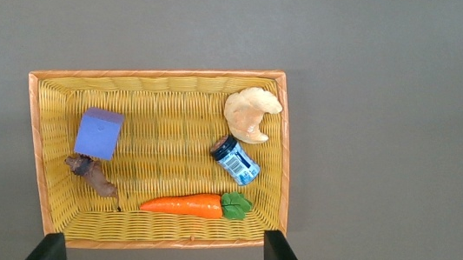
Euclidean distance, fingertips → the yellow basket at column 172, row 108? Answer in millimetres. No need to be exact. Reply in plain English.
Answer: Something like 419 mm.
